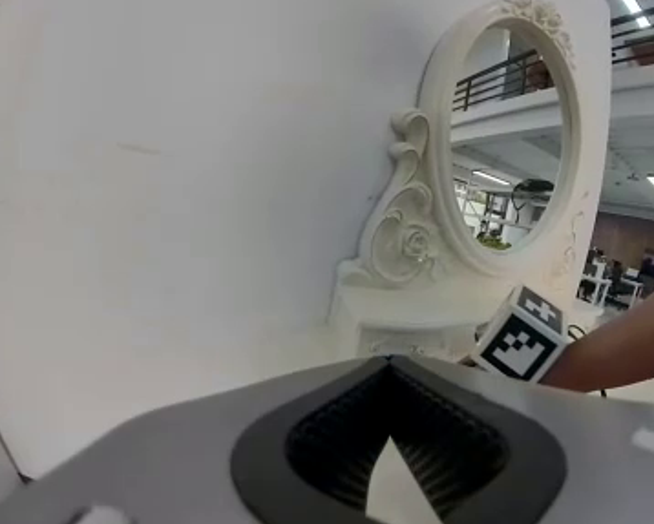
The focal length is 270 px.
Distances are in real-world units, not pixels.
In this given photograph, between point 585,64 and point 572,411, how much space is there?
101.0 centimetres

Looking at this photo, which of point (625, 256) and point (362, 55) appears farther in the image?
point (625, 256)

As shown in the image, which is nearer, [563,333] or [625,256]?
[563,333]

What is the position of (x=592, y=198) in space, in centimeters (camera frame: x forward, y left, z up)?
(59.8, -82.0, 18.0)

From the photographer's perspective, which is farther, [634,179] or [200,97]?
[634,179]

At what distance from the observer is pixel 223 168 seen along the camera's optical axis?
0.422 meters

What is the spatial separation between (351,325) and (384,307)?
6.5cm

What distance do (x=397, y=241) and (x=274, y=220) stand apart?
21.2cm

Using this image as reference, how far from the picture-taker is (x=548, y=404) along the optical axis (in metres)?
0.061

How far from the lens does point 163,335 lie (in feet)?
1.554

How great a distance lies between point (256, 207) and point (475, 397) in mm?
428

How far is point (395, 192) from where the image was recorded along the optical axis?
0.452m

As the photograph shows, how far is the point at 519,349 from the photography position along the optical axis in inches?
8.11

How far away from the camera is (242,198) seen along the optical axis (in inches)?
17.33

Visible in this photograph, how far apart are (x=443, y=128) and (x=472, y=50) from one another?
0.736 feet

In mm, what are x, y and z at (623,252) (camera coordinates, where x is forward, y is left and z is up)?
(3727, -6067, -30)

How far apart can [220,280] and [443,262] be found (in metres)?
0.410

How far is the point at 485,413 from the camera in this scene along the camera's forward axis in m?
0.065

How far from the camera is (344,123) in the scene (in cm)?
43.5

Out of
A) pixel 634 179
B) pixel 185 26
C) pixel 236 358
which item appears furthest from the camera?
pixel 634 179

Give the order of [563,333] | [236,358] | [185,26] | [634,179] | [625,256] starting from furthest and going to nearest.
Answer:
[625,256] > [634,179] > [236,358] > [185,26] > [563,333]

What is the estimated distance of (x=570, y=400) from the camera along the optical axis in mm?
60

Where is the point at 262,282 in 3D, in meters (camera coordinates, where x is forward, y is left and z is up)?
(0.484, 0.111, -0.035)
